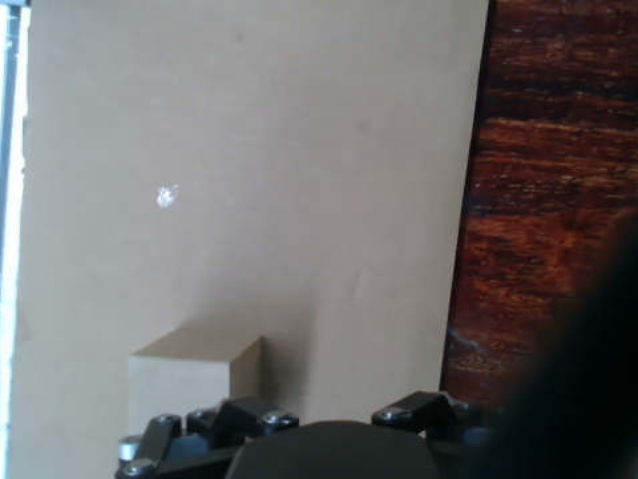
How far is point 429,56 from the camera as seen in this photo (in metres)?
0.35

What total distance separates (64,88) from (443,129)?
0.25 m

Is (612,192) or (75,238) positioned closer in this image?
(612,192)

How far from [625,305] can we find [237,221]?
23.5 cm

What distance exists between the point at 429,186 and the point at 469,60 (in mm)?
77

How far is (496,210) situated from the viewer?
1.180 feet

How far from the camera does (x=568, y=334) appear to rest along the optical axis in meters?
0.35

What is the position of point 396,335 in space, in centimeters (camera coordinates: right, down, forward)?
(4.9, 6.0, 37.3)

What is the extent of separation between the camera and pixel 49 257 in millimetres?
414

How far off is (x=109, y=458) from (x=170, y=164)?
203 mm

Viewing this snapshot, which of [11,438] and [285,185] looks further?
[11,438]

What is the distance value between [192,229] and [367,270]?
11.7cm

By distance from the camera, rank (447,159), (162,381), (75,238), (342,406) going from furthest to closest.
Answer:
(75,238), (342,406), (447,159), (162,381)

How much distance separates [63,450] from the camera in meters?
0.42

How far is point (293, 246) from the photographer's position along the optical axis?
14.93 inches

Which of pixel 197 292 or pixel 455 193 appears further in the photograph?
pixel 197 292

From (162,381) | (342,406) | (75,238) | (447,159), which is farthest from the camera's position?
(75,238)

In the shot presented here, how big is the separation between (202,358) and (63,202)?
157mm

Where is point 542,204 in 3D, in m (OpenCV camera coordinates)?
(0.134, -0.021, 0.354)

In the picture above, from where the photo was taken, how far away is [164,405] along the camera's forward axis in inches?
13.20

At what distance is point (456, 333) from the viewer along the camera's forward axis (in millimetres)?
372

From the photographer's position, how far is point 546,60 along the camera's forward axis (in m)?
0.35

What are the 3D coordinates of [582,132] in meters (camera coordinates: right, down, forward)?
(0.155, -0.063, 0.346)
